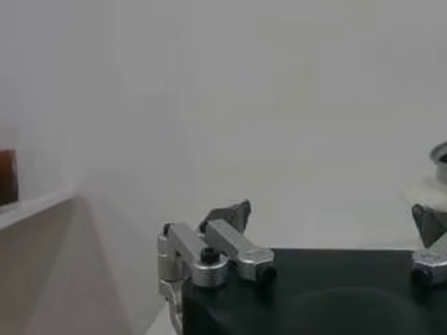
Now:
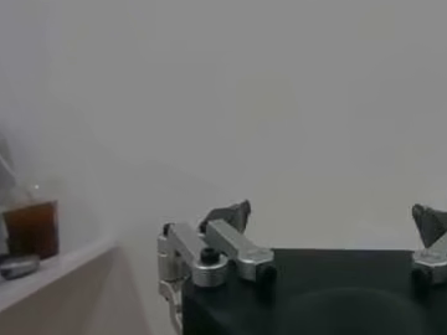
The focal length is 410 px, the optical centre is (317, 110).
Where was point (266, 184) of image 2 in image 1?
[226, 136]
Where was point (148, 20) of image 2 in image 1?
out of view
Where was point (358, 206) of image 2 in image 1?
[314, 159]
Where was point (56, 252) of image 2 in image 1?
[15, 198]
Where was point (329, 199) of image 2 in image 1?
[287, 151]
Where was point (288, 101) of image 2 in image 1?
[249, 56]
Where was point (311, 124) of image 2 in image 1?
[271, 79]
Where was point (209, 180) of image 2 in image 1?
[170, 132]
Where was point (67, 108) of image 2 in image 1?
[25, 57]
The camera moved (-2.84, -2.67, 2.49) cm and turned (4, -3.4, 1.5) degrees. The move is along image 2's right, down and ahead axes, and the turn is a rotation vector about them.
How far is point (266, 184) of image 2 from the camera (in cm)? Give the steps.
Match in image 1: (226, 136)
Lens distortion: small
Corrected for the turn = (226, 136) rotated by (-4, 3.4, -1.5) degrees = (252, 167)
Disparity in y = 167 - 184 = -17 px
Pixels from centre = 167 - 110 = 57 px
Depth = (focal length * move down - pixels from centre * move ahead) / disparity = (410 * (-2.67) - 57 * 2.49) / (-17) = (-1094.7 - 141.93) / (-17) = -1236.63 / (-17) = 72.7 cm
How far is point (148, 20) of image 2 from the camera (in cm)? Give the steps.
Match in image 1: out of view, so can't triangulate
Depth ~ 73.2 cm
